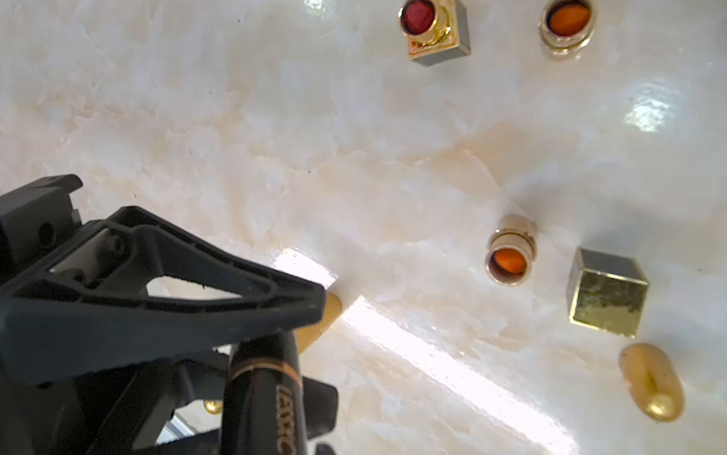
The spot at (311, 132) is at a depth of 279 millimetres.
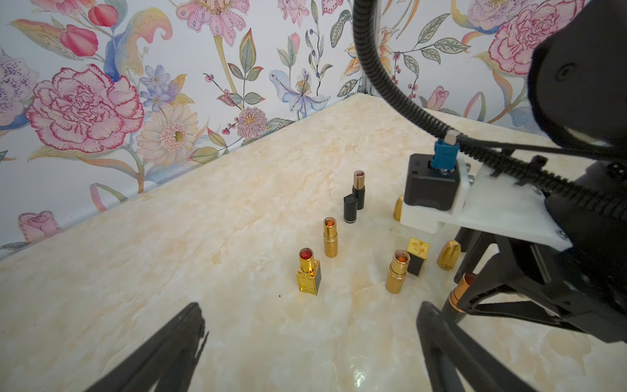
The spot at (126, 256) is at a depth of 343 millimetres.
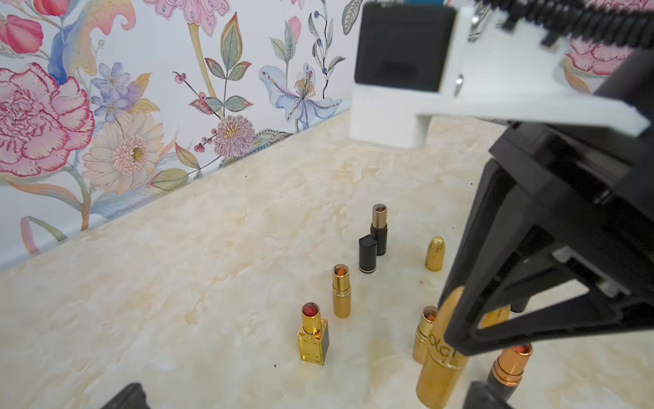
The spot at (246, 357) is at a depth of 311 millimetres.
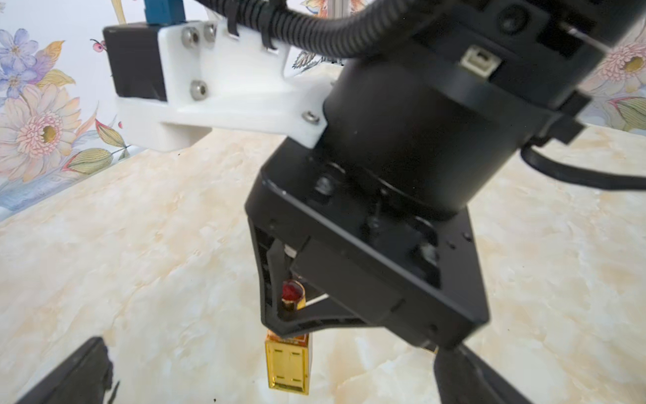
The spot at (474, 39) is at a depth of 73 millimetres.
